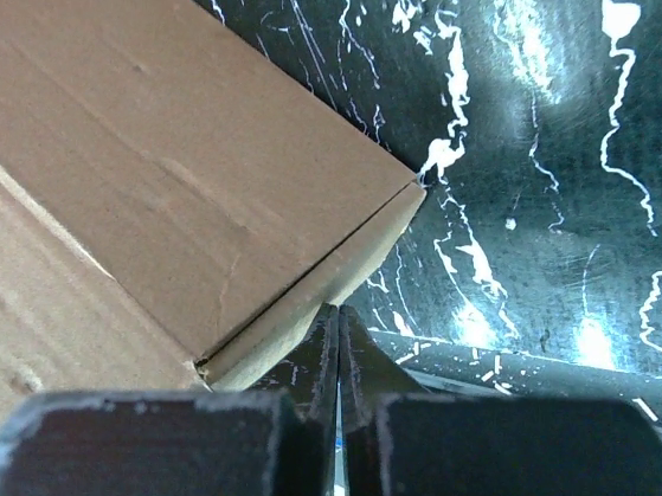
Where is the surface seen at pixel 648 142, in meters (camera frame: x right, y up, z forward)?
(0.074, 0.024, 0.105)

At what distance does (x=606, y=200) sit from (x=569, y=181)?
0.01 m

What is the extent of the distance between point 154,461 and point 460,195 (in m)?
0.13

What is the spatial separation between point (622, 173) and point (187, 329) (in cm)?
11.4

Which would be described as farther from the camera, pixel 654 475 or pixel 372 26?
pixel 372 26

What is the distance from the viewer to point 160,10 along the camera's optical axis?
17.2 cm

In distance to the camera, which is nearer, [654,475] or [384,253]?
[654,475]

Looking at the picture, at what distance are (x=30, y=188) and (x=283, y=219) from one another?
0.07 metres

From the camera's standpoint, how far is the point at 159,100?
14.9 cm

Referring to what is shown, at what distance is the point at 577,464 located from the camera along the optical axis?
0.03 meters

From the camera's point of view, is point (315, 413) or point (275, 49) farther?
point (275, 49)

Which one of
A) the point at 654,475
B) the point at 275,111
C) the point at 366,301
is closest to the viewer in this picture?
the point at 654,475

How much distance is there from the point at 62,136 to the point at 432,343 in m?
0.17

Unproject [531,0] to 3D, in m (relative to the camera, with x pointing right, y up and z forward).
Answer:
(0.046, 0.057, 0.106)

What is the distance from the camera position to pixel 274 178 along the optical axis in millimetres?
141

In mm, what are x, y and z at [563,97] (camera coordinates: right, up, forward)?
(57, 37, 112)

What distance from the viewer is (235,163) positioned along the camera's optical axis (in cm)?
14.1

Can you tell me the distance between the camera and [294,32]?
155 millimetres

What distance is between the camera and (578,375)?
17.2 cm

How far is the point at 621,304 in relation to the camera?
13.0 centimetres

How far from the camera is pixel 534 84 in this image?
11.5 cm

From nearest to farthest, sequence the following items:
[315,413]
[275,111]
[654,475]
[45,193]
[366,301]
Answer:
1. [654,475]
2. [315,413]
3. [45,193]
4. [275,111]
5. [366,301]
